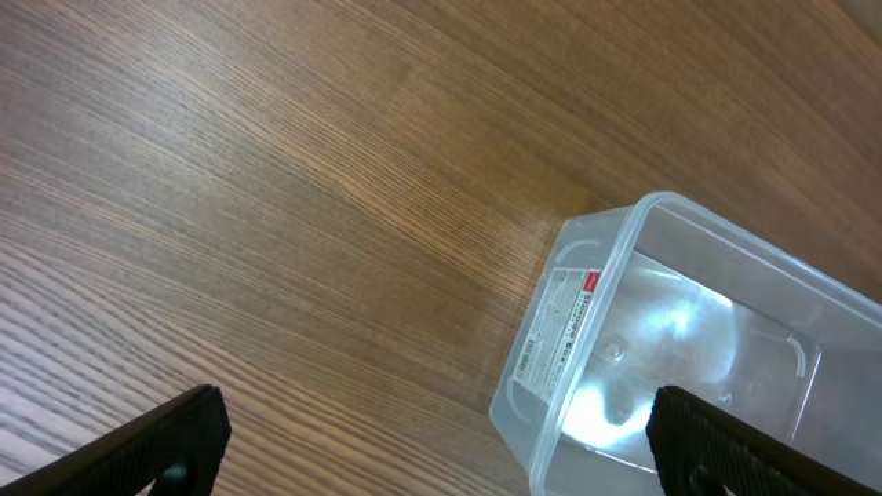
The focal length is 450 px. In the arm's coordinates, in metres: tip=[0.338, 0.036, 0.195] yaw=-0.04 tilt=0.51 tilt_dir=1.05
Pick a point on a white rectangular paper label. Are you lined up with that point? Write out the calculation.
White rectangular paper label: at (568, 294)
Going straight down, the gripper lands at: (360, 296)
Gap right in the picture ≈ 0.122 m
Gap up in the picture ≈ 0.006 m
Picture right, in the arm's axes = (cos(yaw), sin(yaw)) = (cos(-0.04), sin(-0.04)) = (0.999, -0.040)
Picture up, in the arm's axes = (-sin(yaw), cos(yaw)) = (0.040, 0.999)
Move = gap right · picture right + gap up · picture up = 0.122 · (0.999, -0.040) + 0.006 · (0.040, 0.999) = (0.122, 0.001) m
Target = tip + move = (0.338, 0.036) + (0.122, 0.001) = (0.460, 0.037) m
Length of the move = √(0.122² + 0.001²) = 0.122 m
Lined up (within 0.02 m)? 0.122 ≥ 0.02, so no
